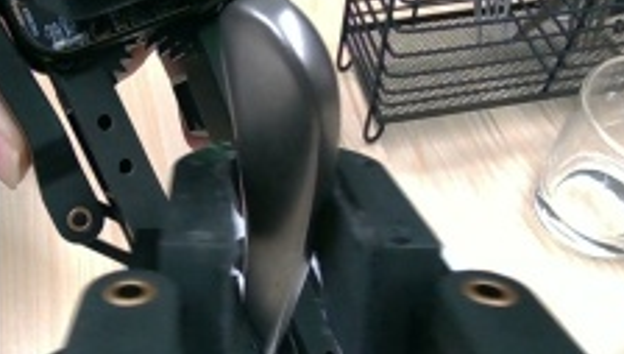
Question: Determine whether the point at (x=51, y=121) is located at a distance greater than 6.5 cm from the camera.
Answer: Yes

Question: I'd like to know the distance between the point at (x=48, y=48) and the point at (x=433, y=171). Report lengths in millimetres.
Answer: Roughly 291 mm

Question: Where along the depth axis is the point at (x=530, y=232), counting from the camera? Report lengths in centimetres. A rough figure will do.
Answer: Roughly 35 cm

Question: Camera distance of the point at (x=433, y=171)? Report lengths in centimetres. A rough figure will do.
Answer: Roughly 37 cm

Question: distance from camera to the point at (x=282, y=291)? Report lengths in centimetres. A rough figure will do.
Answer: Roughly 10 cm

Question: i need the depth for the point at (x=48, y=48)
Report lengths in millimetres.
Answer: Roughly 109 mm

